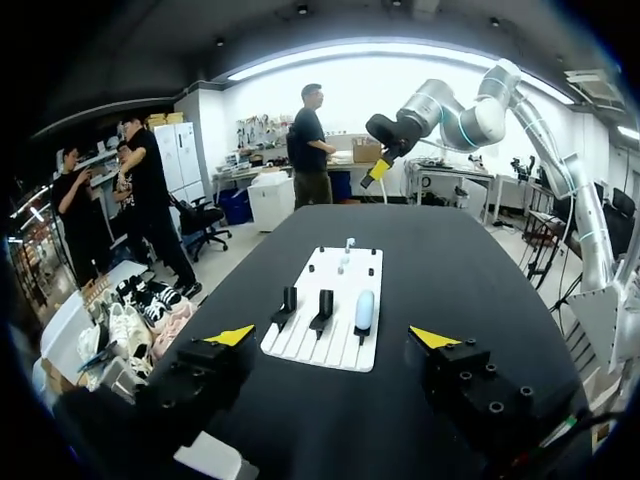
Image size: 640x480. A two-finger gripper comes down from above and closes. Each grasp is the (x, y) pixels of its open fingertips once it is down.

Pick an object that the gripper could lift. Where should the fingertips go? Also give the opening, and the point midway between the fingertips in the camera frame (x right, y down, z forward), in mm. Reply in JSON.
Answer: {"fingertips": [[310, 317], [337, 321]], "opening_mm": 42, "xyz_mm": [-16, 99, 300]}

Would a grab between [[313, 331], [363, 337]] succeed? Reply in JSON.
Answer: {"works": false, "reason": "misses"}

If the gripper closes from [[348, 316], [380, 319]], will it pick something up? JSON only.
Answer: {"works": true}

